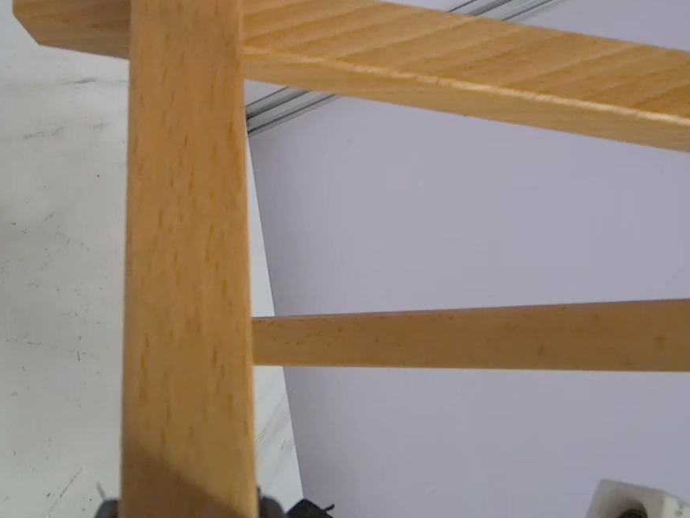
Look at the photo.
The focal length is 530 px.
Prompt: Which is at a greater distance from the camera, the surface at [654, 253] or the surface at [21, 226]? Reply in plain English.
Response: Depth comparison of the surface at [654, 253] and the surface at [21, 226]: the farther is the surface at [654, 253].

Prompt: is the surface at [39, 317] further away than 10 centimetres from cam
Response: Yes

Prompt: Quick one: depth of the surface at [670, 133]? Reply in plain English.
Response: Along the camera's viewing axis, the surface at [670, 133] is 15.2 centimetres out.

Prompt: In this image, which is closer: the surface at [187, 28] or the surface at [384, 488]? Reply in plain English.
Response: Between the surface at [187, 28] and the surface at [384, 488], the one that comes first in depth is the surface at [187, 28].

